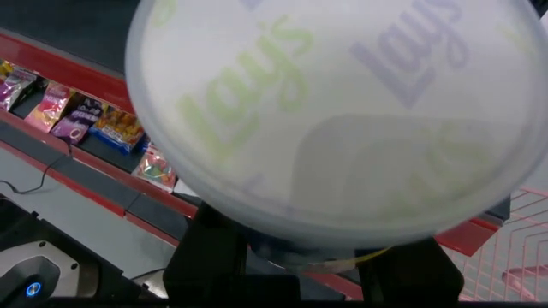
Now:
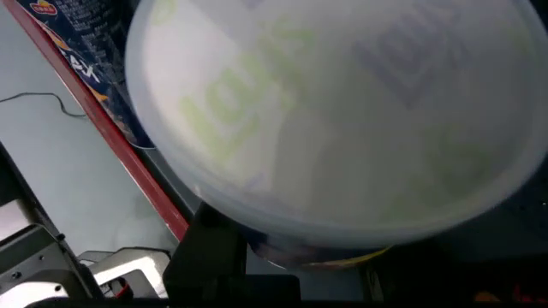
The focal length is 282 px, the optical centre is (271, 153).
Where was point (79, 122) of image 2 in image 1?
[33, 196]
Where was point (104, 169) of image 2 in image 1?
[77, 228]
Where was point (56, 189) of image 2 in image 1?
hidden
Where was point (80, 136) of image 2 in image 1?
[41, 207]
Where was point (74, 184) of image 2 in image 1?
hidden
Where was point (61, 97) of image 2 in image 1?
[8, 179]
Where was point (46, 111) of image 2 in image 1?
out of view
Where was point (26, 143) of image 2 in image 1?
out of view
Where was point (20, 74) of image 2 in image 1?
out of view
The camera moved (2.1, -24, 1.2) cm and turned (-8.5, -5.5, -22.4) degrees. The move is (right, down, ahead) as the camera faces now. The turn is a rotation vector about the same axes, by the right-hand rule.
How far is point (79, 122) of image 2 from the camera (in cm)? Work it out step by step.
Match in image 1: (33, 196)
Lens distortion: small
Without the rotation = (33, 196) rotated by (8.5, 5.5, 22.4) degrees = (82, 70)
Shift in y = 70 − 122 = -52 px
Pixels from centre = 70 − 153 = -83 px
Depth = (focal length × move down − pixels from centre × move ahead) / shift = (282 × (-24) − (-83) × 1.2) / (-52) = (-6768 − (-99.6)) / (-52) = -6668.4 / (-52) = 128.2 cm
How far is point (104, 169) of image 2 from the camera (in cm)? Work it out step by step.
Match in image 1: (77, 228)
Lens distortion: small
Without the rotation = (77, 228) rotated by (8.5, 5.5, 22.4) degrees = (110, 114)
Shift in y = 114 − 169 = -55 px
Pixels from centre = 114 − 153 = -39 px
Depth = (focal length × move down − pixels from centre × move ahead) / shift = (282 × (-24) − (-39) × 1.2) / (-55) = (-6768 − (-46.8)) / (-55) = -6721.2 / (-55) = 122.2 cm
